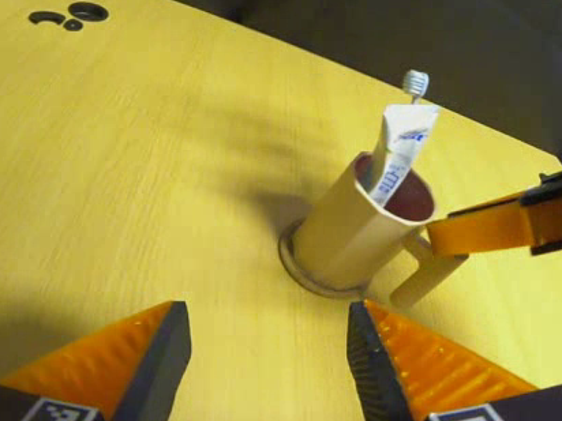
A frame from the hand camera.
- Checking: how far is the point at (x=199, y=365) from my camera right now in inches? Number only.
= 10.2
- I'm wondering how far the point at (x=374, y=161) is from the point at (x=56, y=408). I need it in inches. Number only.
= 9.8
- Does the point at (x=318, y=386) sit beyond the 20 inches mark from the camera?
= no
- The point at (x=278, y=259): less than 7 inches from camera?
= no
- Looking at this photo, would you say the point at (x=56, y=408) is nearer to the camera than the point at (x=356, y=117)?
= yes
